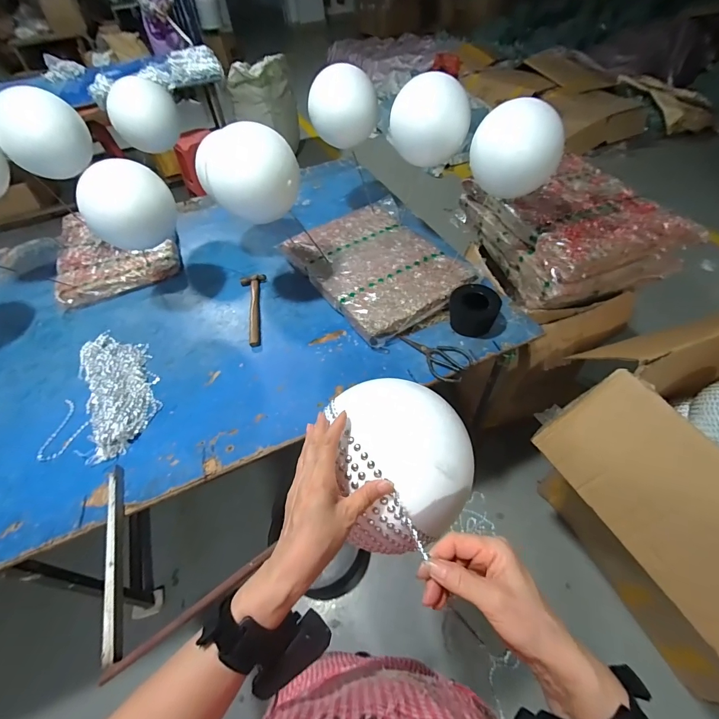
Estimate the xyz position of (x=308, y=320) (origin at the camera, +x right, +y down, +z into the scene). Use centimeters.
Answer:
(-13.8, -10.6, 98.2)

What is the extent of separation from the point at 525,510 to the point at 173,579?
4.223 feet

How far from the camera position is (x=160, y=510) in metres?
1.275

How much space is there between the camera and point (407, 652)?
1066mm

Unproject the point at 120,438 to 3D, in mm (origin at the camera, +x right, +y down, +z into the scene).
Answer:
(-508, 168, 773)

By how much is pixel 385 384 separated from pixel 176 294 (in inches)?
37.03

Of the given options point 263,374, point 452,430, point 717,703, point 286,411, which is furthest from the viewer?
point 717,703

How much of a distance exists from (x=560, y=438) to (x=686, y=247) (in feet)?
2.016

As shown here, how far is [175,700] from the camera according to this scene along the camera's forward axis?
271 millimetres

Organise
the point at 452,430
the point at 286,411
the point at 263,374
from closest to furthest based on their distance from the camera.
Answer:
1. the point at 452,430
2. the point at 286,411
3. the point at 263,374

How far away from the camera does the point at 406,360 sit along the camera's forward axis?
87.2cm

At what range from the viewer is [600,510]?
0.783 meters

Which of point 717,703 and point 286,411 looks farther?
point 717,703

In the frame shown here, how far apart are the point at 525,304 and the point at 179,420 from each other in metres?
0.937

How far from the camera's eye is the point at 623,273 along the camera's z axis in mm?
957

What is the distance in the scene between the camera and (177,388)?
88.0 centimetres

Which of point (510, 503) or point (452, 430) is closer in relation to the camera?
point (452, 430)

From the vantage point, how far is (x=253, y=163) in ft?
2.415

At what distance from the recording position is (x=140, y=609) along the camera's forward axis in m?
1.205

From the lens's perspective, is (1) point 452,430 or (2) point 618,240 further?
(2) point 618,240

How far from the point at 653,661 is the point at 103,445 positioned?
156.5cm

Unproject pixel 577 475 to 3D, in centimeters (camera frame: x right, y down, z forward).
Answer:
(48.3, 25.8, 80.5)

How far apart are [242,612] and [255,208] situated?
29.14 inches
